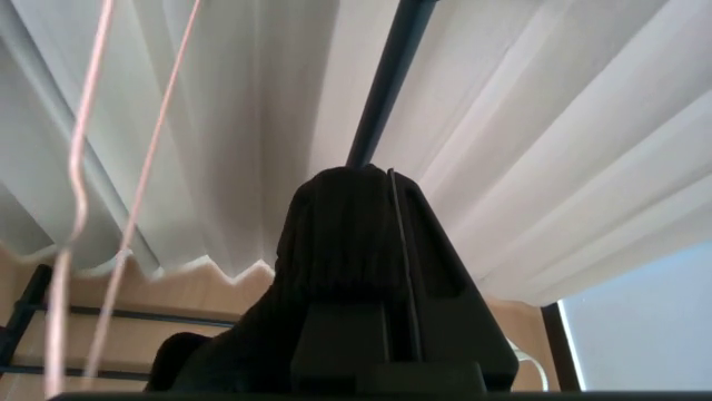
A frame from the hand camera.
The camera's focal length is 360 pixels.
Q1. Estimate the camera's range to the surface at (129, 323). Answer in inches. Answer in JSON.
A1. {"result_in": 45.6}

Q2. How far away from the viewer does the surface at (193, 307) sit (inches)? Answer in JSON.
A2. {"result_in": 48.5}

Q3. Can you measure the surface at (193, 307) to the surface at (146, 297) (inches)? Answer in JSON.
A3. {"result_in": 6.2}

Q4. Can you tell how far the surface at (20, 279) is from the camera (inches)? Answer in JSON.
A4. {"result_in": 40.4}

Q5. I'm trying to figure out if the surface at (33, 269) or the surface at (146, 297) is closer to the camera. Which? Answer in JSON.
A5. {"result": "surface at (33, 269)"}

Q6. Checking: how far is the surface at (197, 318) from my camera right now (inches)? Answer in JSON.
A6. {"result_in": 47.8}

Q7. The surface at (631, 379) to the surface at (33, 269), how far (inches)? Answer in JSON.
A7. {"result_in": 71.7}

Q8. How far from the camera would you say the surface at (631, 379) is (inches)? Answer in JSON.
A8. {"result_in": 42.1}

